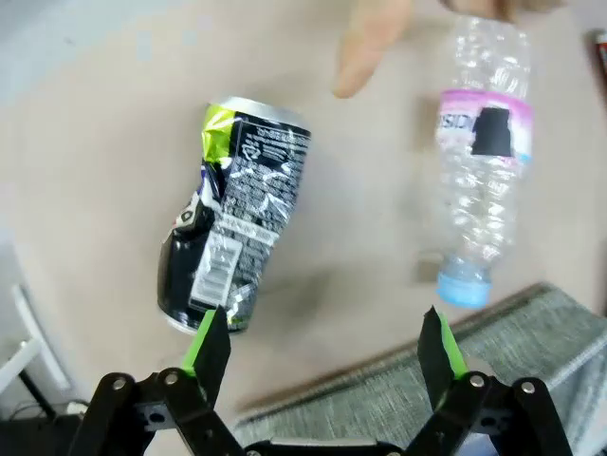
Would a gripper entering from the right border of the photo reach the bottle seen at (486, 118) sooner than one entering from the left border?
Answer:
yes
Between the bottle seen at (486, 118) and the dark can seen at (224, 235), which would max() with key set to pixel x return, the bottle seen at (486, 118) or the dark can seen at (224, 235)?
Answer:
the bottle
